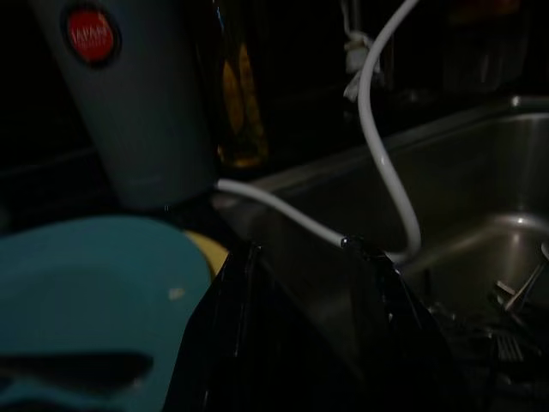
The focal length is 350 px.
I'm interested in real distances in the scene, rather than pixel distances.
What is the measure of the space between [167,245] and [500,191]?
20.56 inches

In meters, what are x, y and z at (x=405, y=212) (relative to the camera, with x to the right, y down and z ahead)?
(0.097, 0.007, 0.261)

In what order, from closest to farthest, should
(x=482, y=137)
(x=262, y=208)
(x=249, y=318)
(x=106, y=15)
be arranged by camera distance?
(x=249, y=318) < (x=106, y=15) < (x=262, y=208) < (x=482, y=137)

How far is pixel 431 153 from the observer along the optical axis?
456 mm

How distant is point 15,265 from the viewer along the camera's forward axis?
0.228 metres

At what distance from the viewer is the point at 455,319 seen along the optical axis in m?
0.429

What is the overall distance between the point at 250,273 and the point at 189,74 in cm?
28.8

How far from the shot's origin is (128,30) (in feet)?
0.902

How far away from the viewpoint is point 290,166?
419 millimetres

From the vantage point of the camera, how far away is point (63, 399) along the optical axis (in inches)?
5.49

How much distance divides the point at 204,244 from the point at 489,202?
49.3 cm

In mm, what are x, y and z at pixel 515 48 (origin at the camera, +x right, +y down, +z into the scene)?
(382, -244, 552)

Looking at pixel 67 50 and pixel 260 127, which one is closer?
pixel 67 50

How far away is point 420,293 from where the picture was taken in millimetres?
468

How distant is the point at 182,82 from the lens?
0.321 metres

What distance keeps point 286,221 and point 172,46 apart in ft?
0.659

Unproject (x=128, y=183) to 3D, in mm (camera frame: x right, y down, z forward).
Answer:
(-141, -18, 333)

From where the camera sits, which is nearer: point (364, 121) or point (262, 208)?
point (364, 121)

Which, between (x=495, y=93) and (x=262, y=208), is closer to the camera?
(x=262, y=208)

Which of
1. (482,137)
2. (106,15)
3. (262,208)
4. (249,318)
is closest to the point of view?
(249,318)

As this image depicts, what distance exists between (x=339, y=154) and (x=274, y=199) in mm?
106

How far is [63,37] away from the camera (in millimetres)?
267

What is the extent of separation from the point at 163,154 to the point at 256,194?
101 millimetres
